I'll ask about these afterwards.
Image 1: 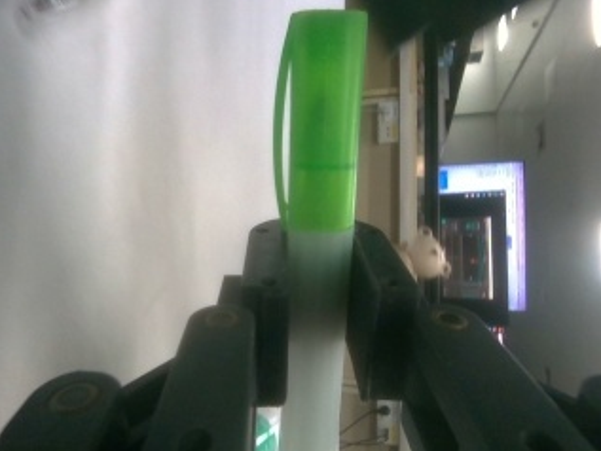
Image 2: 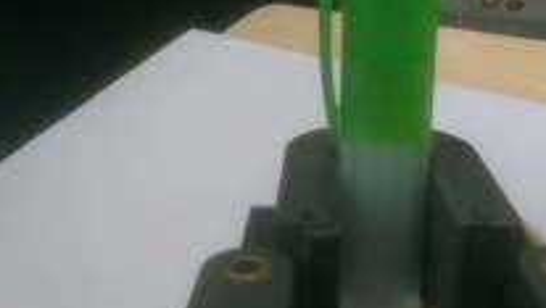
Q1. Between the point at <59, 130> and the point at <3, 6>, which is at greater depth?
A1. the point at <3, 6>

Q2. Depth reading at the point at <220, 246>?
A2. 33 centimeters

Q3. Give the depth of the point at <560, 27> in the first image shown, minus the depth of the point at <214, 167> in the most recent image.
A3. 287 centimeters

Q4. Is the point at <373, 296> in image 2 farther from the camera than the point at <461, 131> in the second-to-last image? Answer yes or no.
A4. no

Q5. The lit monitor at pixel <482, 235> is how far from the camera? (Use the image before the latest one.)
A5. 175 centimeters

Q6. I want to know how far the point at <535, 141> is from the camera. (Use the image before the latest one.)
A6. 358 centimeters

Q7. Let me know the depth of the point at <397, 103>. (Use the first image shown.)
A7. 152 centimeters

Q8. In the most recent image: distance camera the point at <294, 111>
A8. 41 centimeters

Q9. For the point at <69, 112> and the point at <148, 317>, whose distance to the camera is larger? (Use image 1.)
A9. the point at <148, 317>

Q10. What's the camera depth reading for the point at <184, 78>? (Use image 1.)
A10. 16 centimeters

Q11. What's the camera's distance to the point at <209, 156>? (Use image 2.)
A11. 40 centimeters

